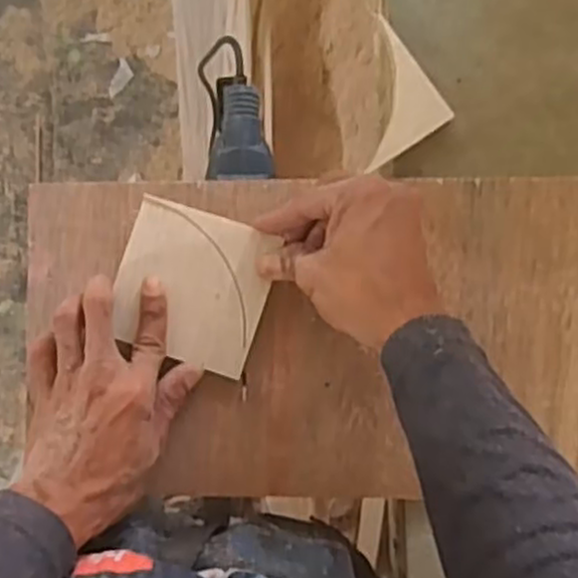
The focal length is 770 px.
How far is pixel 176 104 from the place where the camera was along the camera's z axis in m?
1.292

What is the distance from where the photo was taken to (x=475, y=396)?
1.301 ft

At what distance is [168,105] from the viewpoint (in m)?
1.289

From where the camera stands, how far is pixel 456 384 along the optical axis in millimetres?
401

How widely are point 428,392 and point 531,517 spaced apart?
0.249ft

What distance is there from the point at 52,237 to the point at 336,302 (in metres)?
0.206

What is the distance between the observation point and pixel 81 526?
43.4 cm

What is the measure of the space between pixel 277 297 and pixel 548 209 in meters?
0.190

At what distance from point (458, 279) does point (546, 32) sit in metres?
0.184

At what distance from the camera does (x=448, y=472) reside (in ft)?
1.301

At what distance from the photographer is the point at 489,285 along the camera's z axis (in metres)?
0.532

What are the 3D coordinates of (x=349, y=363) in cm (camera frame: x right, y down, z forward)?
(3.8, 5.0, 52.1)

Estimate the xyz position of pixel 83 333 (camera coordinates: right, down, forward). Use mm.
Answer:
(-129, 28, 466)

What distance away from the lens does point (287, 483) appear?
516mm

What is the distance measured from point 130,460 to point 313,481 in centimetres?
13.2

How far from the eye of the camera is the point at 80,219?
1.685 feet

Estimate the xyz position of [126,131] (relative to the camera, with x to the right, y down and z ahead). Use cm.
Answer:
(-27.9, -26.9, 128.6)

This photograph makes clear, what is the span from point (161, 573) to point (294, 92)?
3.086 ft
